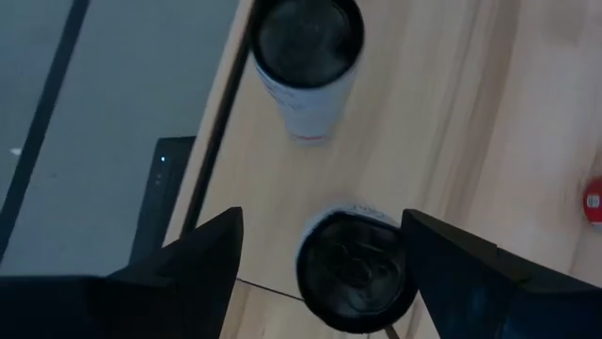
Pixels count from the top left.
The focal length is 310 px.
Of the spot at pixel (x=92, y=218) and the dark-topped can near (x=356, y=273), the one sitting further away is the spot at pixel (x=92, y=218).
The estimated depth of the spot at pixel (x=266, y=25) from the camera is 14.5 cm.
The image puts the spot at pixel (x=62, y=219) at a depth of 119.4 cm.
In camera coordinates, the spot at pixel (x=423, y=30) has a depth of 29.9 cm.
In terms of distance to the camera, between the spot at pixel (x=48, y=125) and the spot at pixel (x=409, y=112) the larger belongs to the spot at pixel (x=48, y=125).
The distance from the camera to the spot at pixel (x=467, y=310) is 7.5 cm.
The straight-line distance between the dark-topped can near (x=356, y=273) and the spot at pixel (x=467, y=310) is 6.1 cm.
